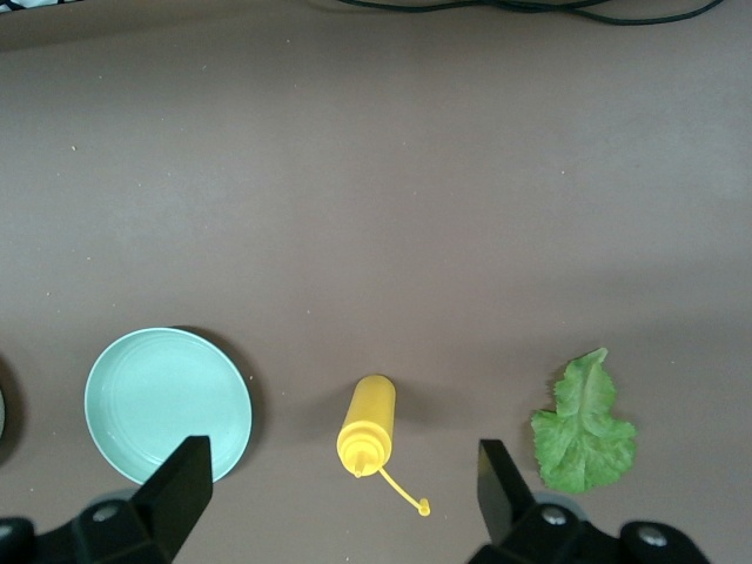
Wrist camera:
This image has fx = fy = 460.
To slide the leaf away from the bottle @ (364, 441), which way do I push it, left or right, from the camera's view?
right
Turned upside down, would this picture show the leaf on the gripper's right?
no
